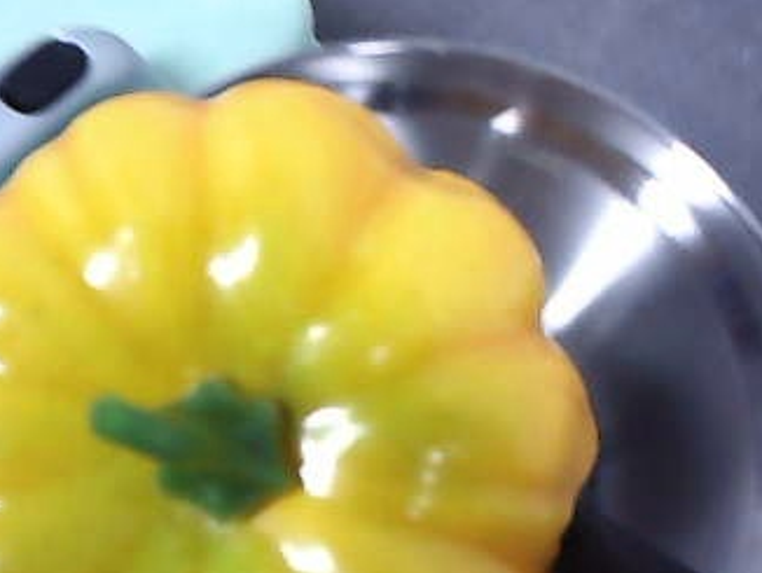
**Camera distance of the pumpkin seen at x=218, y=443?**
3.9in

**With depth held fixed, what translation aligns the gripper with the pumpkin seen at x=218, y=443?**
0.1in to the left / 0.9in up

